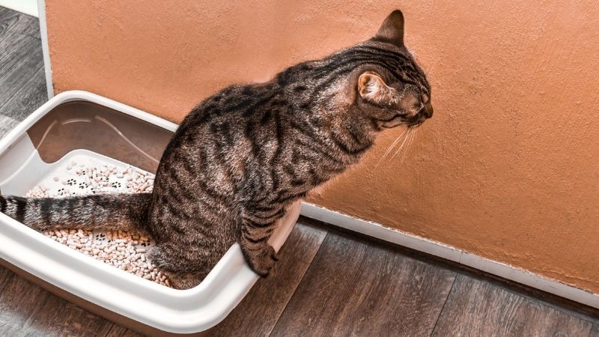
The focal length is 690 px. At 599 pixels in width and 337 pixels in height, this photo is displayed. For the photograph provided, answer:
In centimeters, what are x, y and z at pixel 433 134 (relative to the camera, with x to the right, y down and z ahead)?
(31, -8, 157)

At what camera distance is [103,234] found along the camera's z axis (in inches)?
68.4

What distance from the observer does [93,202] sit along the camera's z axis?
1.65 m

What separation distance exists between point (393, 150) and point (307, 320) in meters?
0.47

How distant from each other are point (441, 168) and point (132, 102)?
0.88m

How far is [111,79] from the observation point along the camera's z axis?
190cm

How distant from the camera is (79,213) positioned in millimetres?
1642

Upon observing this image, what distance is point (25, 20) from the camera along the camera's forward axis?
2.29 meters

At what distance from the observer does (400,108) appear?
134cm

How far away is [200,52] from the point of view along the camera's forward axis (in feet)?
5.63

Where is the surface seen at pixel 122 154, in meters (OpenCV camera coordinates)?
(-0.50, -0.04, 1.95)

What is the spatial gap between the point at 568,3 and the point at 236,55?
76cm

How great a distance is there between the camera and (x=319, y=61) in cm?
146

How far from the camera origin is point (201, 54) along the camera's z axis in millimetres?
1719

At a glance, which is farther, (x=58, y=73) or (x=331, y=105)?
(x=58, y=73)

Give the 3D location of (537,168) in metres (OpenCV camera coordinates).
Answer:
(0.54, 0.00, 1.55)

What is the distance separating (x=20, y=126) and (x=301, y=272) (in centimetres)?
81

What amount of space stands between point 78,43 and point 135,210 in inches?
20.8

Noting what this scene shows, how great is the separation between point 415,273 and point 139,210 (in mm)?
725

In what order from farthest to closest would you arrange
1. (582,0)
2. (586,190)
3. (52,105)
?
(52,105) → (586,190) → (582,0)

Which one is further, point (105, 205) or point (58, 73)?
point (58, 73)

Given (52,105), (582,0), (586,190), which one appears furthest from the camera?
(52,105)

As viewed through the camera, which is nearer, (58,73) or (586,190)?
(586,190)
